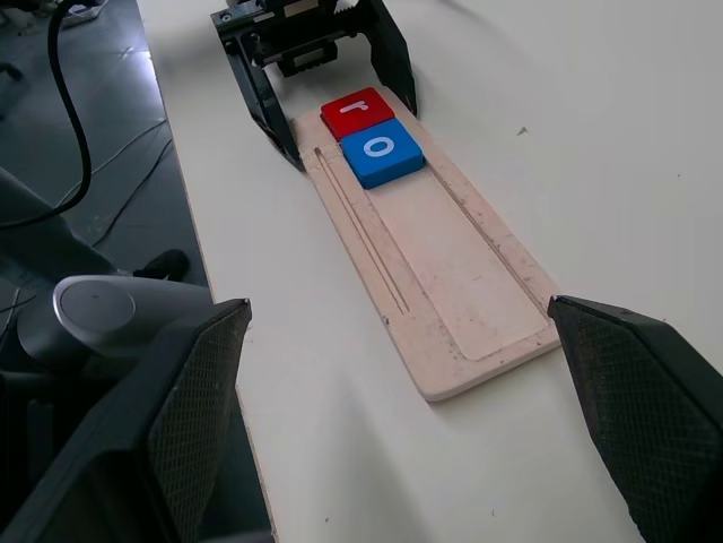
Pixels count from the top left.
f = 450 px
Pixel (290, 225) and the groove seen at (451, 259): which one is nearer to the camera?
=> The groove seen at (451, 259).
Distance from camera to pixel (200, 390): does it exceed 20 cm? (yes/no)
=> No.
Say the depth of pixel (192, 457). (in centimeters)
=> 6.8 cm.
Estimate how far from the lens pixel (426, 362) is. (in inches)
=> 6.2 in.
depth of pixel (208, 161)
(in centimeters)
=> 24.5 cm.
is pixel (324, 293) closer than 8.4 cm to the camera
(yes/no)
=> No.
